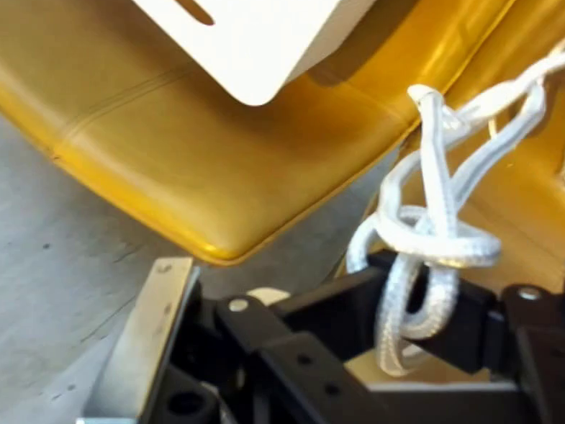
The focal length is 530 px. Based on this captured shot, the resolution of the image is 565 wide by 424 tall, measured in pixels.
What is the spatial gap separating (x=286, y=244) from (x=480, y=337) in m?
0.624

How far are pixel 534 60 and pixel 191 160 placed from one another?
1.041 feet

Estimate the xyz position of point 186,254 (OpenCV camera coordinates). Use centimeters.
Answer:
(-11.8, 5.2, 64.6)

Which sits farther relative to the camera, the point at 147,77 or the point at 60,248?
the point at 60,248

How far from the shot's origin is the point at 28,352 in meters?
0.490

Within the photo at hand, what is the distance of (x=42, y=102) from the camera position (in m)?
0.443

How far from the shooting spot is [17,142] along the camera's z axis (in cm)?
61.3

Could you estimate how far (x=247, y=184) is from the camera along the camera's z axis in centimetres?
43.8

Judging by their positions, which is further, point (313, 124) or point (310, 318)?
point (313, 124)

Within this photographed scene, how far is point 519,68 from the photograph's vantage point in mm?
481

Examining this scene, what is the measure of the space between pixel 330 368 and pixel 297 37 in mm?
355

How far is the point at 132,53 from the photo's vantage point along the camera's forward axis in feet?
1.665

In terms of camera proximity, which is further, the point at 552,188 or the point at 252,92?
the point at 552,188

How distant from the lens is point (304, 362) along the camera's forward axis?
9.6cm

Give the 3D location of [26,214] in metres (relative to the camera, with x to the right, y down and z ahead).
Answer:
(-0.275, 0.003, 0.569)

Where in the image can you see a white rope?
(458, 250)

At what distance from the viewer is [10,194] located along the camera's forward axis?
0.572 metres

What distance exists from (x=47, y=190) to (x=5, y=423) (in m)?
0.257
